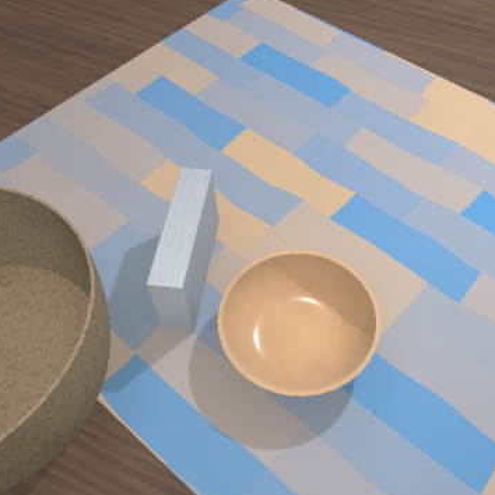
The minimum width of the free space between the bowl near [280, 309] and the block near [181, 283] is 2.0 cm.
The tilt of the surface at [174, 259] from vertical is 90°.
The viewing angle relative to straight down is 35°.
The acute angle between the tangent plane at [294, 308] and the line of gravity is 90°.
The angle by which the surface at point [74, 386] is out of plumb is 2°.
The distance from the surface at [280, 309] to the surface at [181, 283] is 8.7 cm.
